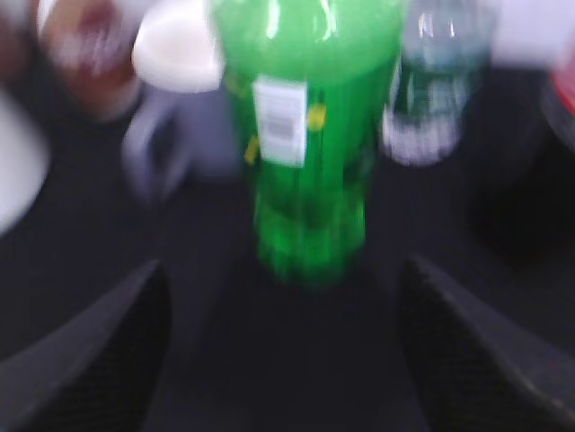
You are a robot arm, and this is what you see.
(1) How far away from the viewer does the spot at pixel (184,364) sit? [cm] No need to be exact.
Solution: That's 22 centimeters.
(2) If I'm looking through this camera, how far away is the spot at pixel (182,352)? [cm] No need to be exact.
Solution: Its depth is about 22 centimeters.
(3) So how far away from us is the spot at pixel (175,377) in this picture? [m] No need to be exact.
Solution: The depth is 0.21 meters.
